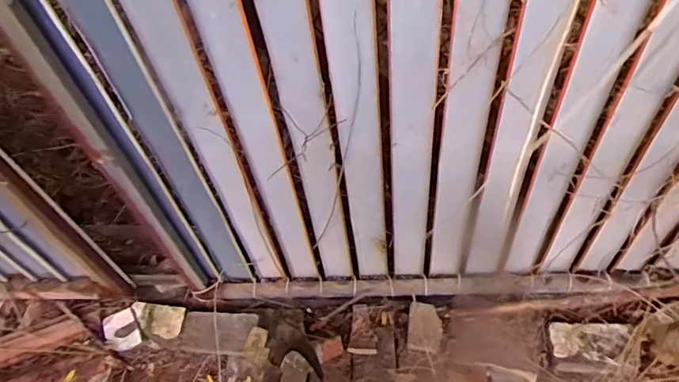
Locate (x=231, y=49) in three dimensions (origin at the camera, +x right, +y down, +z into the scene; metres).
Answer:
(-0.185, -0.242, 0.789)

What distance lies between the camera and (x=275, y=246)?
128.2cm

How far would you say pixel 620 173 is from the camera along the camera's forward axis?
971 millimetres

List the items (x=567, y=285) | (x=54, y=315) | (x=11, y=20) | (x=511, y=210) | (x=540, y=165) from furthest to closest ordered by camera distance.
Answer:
(x=54, y=315) → (x=567, y=285) → (x=511, y=210) → (x=540, y=165) → (x=11, y=20)

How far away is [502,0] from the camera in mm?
682

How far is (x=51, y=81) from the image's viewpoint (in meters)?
0.822

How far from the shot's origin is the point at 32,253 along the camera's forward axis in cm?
132.1

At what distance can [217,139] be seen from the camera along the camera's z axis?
0.944 metres

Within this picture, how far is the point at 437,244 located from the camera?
4.041 ft

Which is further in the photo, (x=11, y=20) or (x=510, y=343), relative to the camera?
(x=510, y=343)

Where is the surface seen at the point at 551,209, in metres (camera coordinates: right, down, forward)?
(0.497, 0.043, 1.078)

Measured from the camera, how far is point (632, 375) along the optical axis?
3.879 ft

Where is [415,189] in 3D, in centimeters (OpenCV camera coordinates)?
(17.1, -0.4, 104.2)

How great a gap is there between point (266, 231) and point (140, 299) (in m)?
0.551

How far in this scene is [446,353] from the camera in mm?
1253

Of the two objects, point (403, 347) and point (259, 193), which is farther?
point (403, 347)

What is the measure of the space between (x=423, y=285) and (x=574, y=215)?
465 millimetres

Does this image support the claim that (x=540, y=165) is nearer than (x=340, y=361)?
Yes

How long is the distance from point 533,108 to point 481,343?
75.2cm

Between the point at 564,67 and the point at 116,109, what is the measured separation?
0.840 meters

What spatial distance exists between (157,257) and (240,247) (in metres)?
0.393

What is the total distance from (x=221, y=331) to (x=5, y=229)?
632 millimetres

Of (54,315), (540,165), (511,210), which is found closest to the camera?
(540,165)
